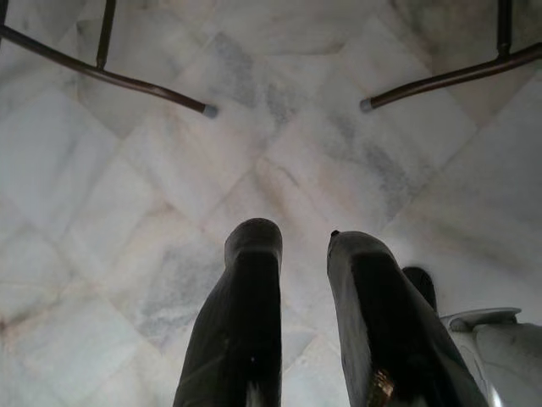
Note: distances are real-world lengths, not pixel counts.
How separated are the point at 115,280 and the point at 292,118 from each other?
51.8 centimetres

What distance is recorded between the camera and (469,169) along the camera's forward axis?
633 millimetres

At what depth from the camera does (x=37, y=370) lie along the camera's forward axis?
2.503 ft

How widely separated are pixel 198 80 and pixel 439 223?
585 millimetres

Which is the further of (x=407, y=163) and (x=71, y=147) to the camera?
(x=71, y=147)

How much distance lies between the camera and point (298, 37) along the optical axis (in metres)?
0.733

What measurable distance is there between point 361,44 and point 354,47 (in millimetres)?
14

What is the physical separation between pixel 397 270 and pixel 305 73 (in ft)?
2.301

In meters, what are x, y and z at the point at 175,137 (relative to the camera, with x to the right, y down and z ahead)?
(-0.215, -0.144, 0.753)

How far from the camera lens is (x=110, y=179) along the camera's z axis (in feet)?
2.568

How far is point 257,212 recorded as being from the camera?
0.700m

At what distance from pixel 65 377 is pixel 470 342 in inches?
32.18

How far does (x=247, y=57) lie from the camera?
0.748m

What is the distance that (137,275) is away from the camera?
2.413ft

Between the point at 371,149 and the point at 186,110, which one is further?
the point at 186,110

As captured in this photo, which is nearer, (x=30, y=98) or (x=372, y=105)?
(x=372, y=105)

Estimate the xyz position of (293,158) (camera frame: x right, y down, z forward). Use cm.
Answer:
(4.1, -8.9, 69.7)

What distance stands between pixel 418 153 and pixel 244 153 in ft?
1.135

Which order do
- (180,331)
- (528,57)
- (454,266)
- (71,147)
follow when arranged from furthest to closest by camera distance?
1. (71,147)
2. (180,331)
3. (454,266)
4. (528,57)

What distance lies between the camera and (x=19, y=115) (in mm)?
869

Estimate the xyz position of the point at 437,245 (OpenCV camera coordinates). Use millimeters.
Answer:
(304, 79, 630)

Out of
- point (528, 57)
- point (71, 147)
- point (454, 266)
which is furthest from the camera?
point (71, 147)

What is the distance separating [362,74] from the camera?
2.272 feet
